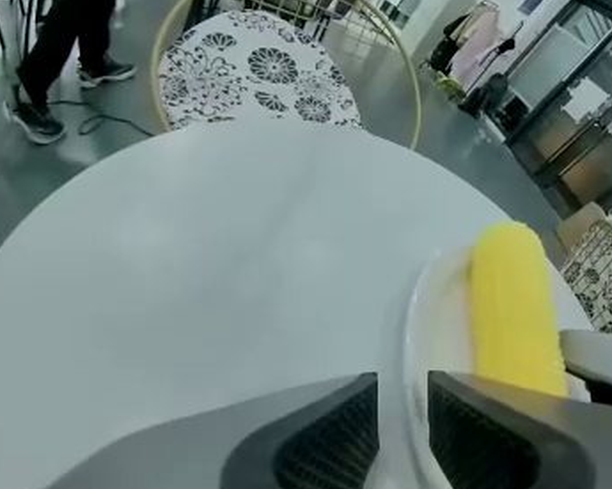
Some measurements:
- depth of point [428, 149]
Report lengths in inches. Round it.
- 82 inches
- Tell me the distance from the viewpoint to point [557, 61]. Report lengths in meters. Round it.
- 2.12 meters
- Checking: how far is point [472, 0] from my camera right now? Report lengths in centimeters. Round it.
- 276 centimeters
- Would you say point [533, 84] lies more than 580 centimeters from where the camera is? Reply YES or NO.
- NO
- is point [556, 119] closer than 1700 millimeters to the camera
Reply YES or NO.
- NO
